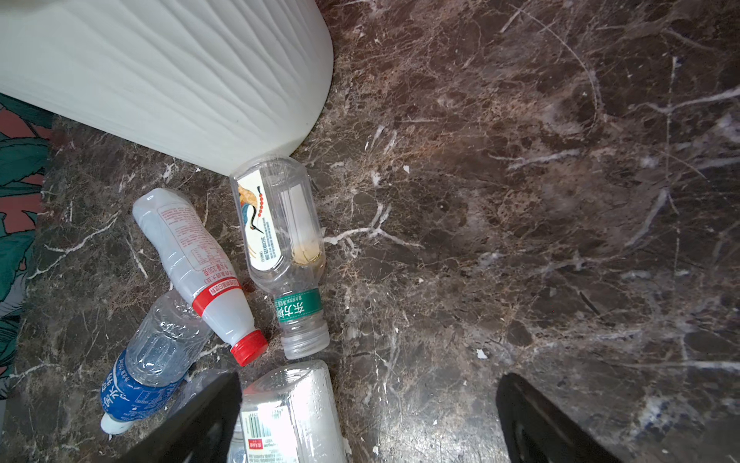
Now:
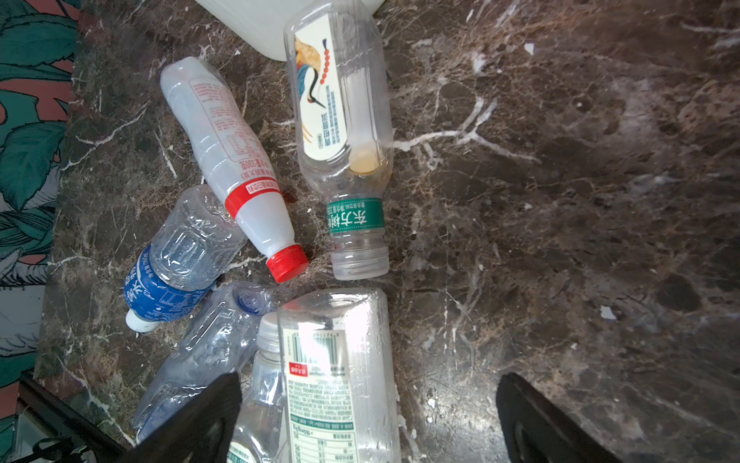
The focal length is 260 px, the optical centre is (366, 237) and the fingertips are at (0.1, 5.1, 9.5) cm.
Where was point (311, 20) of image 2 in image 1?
[248, 173]
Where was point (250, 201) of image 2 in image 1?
[214, 301]
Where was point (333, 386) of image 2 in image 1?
[283, 452]
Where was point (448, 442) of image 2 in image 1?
out of view
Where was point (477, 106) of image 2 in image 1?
[379, 209]
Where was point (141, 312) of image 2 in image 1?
[117, 415]
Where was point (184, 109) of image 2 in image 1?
[153, 232]
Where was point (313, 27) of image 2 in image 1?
[250, 178]
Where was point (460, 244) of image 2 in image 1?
[380, 313]
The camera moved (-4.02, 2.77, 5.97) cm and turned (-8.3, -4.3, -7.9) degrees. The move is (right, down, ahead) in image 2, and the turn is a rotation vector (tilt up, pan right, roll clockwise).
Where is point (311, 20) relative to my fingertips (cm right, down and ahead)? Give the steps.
In image 1: (248, 173)
Lens distortion: small, but non-square pixels can throw off triangulation
Estimated depth ≈ 15.6 cm
Right of the camera ≈ -3.3 cm
Down from the camera ≈ -12.2 cm
Offset = (right, down, depth) − fingertips = (-3.3, -12.2, 15.6) − (0.1, 5.1, 9.5) = (-3.4, -17.3, 6.1) cm
Would the fingertips close on that exact spot? no
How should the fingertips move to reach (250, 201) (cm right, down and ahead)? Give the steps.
In image 1: (214, 301)
Lens distortion: small, but non-square pixels can throw off triangulation
Estimated depth ≈ 20.6 cm
Right of the camera ≈ -9.2 cm
Down from the camera ≈ -2.7 cm
Offset = (right, down, depth) − fingertips = (-9.2, -2.7, 20.6) − (0.1, 5.1, 9.5) = (-9.3, -7.8, 11.1) cm
Would the fingertips close on that exact spot? no
